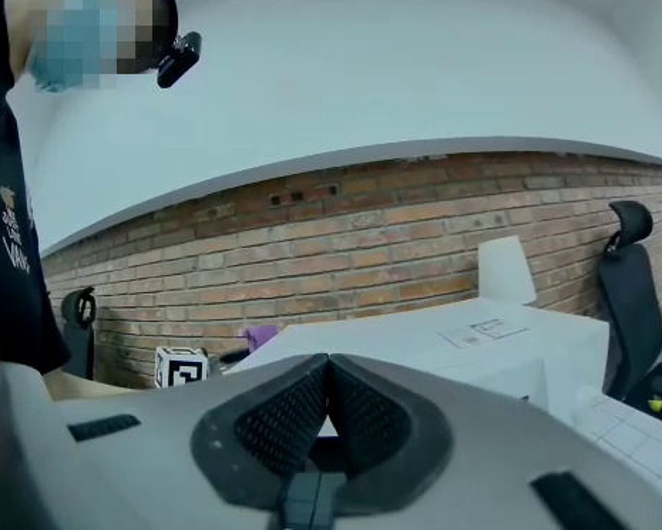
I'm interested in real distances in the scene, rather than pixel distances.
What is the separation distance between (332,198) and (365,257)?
21.2 centimetres

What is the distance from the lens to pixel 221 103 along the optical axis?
0.573 metres

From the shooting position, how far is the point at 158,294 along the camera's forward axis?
2.379 ft

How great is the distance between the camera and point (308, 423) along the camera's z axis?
0.087 metres

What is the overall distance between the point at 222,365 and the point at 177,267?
574 mm

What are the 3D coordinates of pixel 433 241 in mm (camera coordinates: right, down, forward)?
(316, -70, 626)

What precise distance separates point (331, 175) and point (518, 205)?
66.6 centimetres

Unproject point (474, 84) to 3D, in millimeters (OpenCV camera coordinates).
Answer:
(471, -574, 484)

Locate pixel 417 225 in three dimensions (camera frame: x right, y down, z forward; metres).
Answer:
(0.269, -0.119, 0.633)

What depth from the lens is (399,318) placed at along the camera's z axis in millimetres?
399

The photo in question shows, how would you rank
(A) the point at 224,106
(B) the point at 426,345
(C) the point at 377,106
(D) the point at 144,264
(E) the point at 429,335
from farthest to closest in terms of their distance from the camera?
(D) the point at 144,264 → (A) the point at 224,106 → (C) the point at 377,106 → (E) the point at 429,335 → (B) the point at 426,345

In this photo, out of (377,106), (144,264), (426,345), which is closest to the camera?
(426,345)

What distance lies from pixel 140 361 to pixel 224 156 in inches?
37.03

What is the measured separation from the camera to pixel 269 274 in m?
0.676

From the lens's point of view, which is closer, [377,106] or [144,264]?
[377,106]

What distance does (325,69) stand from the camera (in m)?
0.537

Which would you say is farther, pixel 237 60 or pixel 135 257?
pixel 135 257

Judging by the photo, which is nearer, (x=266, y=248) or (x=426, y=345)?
(x=426, y=345)

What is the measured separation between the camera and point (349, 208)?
65.7cm

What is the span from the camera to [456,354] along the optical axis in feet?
0.650

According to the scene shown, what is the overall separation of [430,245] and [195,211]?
83.5cm

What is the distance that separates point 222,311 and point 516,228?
1042 mm

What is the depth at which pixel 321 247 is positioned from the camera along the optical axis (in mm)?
663
